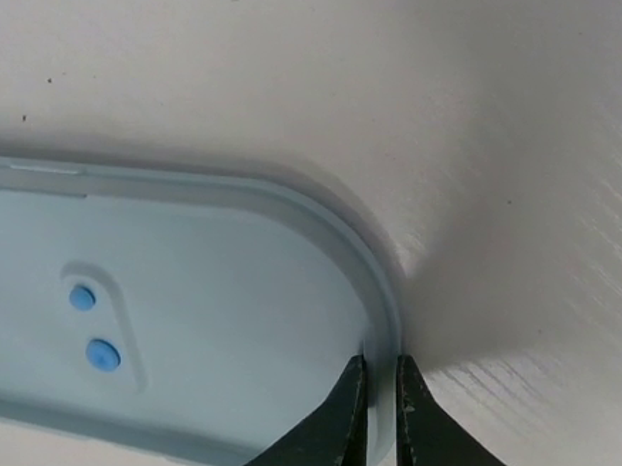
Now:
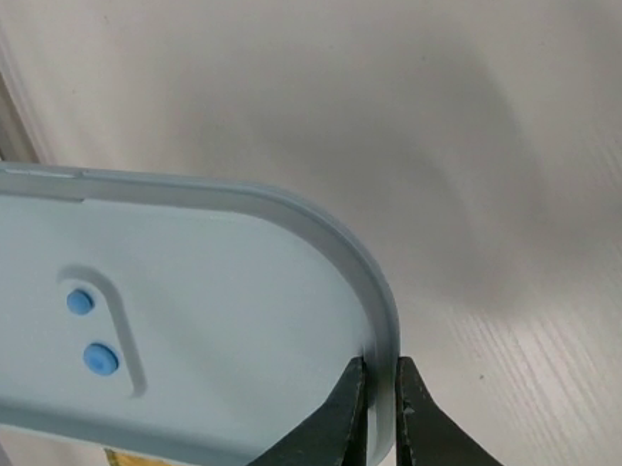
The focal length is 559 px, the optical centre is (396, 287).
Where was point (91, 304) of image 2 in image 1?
moved
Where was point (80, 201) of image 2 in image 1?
moved
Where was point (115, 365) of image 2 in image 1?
moved
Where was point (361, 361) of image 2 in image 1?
on the gripper
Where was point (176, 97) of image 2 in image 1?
out of view
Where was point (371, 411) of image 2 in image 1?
on the gripper
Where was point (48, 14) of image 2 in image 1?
out of view
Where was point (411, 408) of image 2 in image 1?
on the gripper
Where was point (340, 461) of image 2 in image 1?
on the gripper
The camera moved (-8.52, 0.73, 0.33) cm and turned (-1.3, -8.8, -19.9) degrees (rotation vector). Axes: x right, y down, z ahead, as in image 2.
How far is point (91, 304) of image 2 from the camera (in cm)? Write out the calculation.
Same point in image 1: it moved, so can't triangulate
Depth by eye ≈ 15.9 cm
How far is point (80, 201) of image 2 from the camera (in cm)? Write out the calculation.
Same point in image 1: it moved, so can't triangulate
Depth by eye ≈ 13.9 cm
